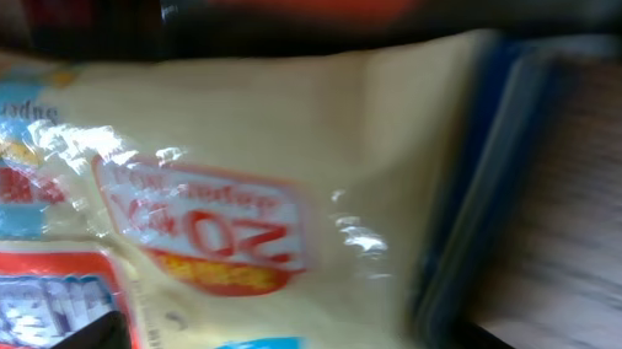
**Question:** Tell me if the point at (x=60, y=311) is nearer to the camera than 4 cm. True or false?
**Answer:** False.

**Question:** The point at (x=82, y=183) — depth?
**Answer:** Approx. 7.5 cm.

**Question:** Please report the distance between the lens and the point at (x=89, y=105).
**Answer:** Approx. 7.1 cm.

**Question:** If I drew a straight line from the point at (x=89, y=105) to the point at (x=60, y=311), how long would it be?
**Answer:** Approx. 5.5 cm.

